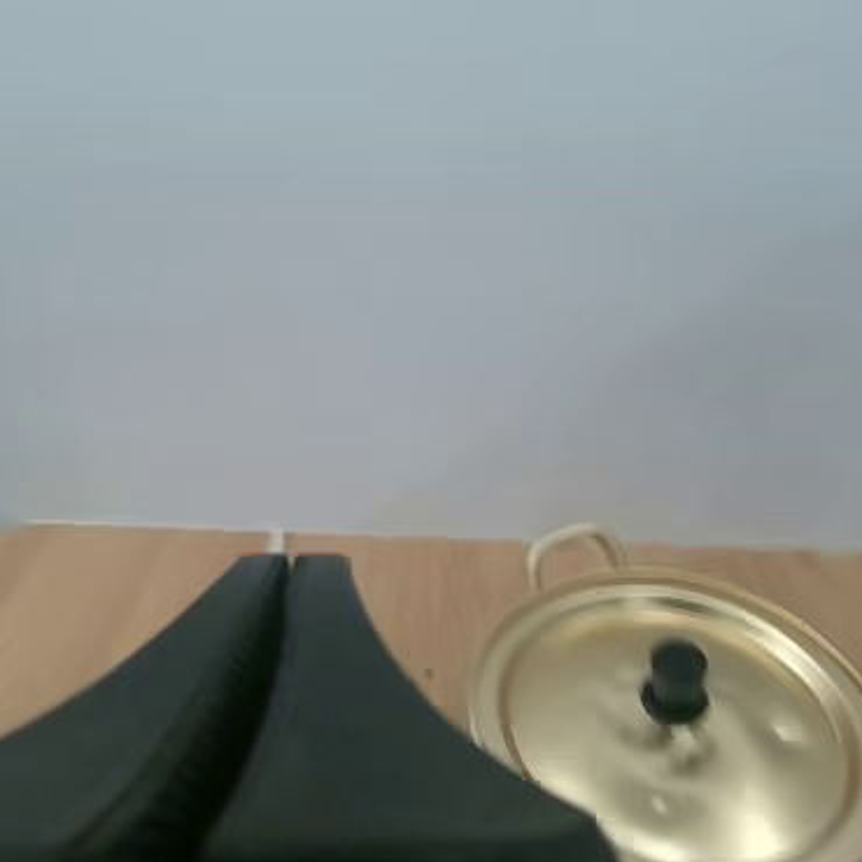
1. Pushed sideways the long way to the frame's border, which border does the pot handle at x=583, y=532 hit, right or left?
Left
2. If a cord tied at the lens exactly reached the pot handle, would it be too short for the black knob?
No
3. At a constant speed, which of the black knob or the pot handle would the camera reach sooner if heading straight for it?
The black knob
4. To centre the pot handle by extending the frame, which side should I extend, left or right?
Right
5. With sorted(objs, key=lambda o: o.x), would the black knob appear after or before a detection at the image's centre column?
After
